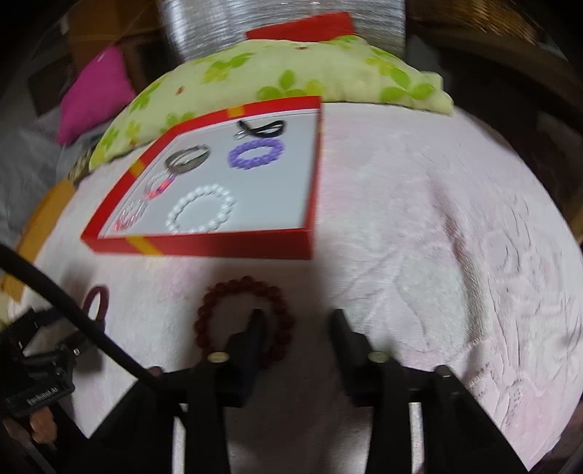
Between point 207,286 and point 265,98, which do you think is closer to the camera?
point 207,286

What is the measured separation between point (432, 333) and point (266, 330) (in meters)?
0.099

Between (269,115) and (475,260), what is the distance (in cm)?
32.5

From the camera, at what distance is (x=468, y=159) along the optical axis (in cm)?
21.2

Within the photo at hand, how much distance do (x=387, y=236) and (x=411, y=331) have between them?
72mm

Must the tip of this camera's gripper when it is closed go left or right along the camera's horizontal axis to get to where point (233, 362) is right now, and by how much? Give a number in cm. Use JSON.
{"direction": "left", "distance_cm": 2.5}

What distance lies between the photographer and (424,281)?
13.0 cm

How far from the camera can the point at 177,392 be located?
0.208 feet

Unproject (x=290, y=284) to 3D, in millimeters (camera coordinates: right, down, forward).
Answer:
(-3, 18, 141)

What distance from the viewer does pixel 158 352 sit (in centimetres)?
12.4

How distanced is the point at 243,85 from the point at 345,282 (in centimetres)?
39.0

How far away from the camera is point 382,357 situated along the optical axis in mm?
74

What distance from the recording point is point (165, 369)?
11.7 cm

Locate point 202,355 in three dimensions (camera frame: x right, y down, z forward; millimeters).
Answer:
(-56, 60, 119)

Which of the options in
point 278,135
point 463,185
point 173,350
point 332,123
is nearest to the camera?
point 173,350

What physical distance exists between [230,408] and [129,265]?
0.160 meters

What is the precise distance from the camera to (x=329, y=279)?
140mm

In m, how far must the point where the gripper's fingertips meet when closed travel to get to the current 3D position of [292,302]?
0.011

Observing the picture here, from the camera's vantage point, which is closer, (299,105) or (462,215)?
(462,215)

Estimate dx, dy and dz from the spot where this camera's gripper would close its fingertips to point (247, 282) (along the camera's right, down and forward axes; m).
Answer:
(-0.032, -0.020, 0.013)

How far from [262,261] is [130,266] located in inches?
5.34

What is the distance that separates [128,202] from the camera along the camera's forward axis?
23.1cm

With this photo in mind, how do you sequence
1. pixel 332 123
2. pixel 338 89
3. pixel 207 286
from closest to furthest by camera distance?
1. pixel 207 286
2. pixel 332 123
3. pixel 338 89

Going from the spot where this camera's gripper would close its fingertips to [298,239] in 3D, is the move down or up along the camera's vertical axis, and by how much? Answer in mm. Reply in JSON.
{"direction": "up", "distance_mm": 47}

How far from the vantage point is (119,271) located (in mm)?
170

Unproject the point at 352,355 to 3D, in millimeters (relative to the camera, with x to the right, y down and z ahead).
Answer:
(22, 38, 79)

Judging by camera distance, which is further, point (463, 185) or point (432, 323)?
point (463, 185)
